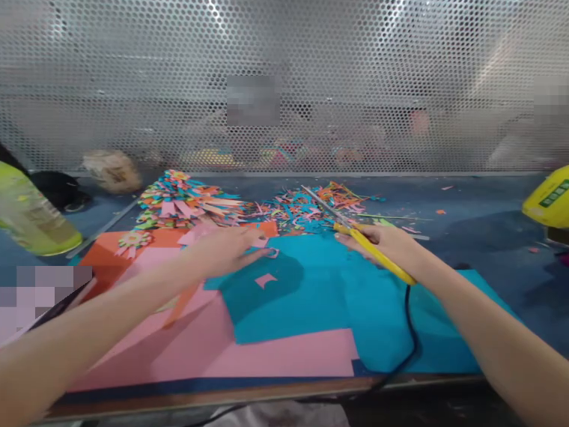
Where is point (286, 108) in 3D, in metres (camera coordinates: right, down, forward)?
(0.014, -0.630, 1.073)

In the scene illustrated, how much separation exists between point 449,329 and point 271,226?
0.322 metres

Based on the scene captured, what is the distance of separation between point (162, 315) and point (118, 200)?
0.417 meters

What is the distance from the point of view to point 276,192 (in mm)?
577

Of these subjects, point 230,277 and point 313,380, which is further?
point 230,277

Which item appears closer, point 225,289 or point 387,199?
point 225,289

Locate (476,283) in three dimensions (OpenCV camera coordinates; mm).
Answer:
(278, 133, 319)

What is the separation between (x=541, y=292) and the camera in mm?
309

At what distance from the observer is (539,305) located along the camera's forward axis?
286mm

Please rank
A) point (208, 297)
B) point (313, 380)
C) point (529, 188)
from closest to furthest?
1. point (313, 380)
2. point (208, 297)
3. point (529, 188)

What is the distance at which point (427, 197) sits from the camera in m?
0.566

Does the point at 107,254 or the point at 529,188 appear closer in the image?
the point at 107,254

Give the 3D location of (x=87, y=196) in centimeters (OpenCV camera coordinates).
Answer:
(-43.7, -5.1, 55.5)

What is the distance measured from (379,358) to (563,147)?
1356 millimetres

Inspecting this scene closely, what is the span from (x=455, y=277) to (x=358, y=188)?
16.69 inches

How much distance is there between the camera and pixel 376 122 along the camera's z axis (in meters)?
1.067

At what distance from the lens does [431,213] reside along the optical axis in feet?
1.622

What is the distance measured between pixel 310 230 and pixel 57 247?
1.318ft

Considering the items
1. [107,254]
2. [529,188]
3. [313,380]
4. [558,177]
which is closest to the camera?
[313,380]

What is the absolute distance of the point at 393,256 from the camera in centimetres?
24.5

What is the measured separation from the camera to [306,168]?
71.8cm

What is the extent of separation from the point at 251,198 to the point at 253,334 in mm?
371

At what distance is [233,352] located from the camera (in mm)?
242
